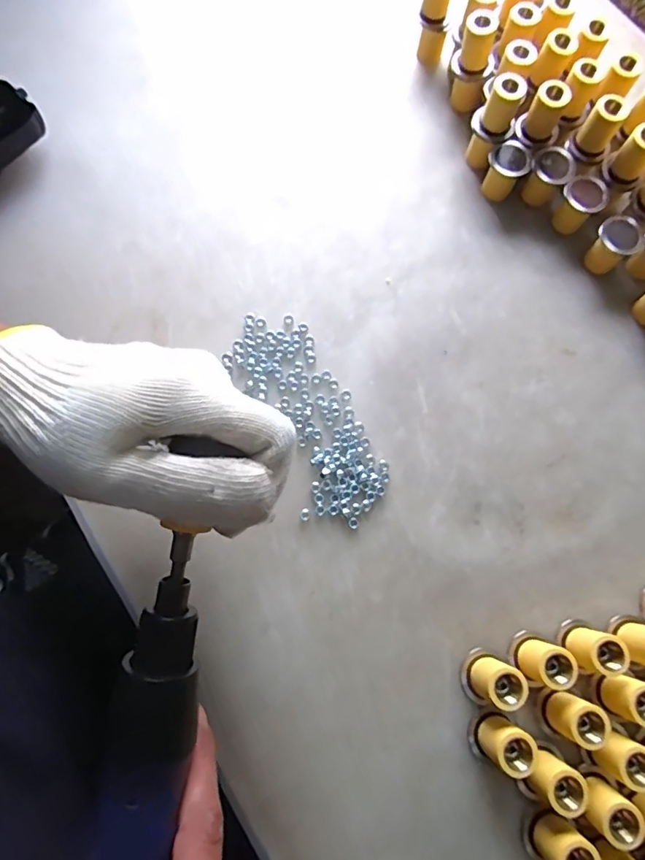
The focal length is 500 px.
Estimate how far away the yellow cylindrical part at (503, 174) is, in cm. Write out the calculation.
Opposite edges: (526, 148), (483, 196)
True size ≈ 4.8 cm
Size in the image = √((526 − 483)² + (196 − 148)²) = 64 px
Distance from the camera = focal length × true size ÷ size in the image = 500 × 4.8 ÷ 64 = 37.5 cm
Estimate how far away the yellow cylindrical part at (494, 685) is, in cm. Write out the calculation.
Opposite edges: (461, 666), (527, 699)
True size ≈ 4.2 cm
Size in the image = √((527 − 461)² + (699 − 666)²) = 74 px
Distance from the camera = focal length × true size ÷ size in the image = 500 × 4.2 ÷ 74 = 28.4 cm
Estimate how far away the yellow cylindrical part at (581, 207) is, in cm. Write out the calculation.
Opposite edges: (552, 226), (605, 184)
True size ≈ 5.0 cm
Size in the image = √((605 − 552)² + (226 − 184)²) = 68 px
Distance from the camera = focal length × true size ÷ size in the image = 500 × 5.0 ÷ 68 = 36.8 cm
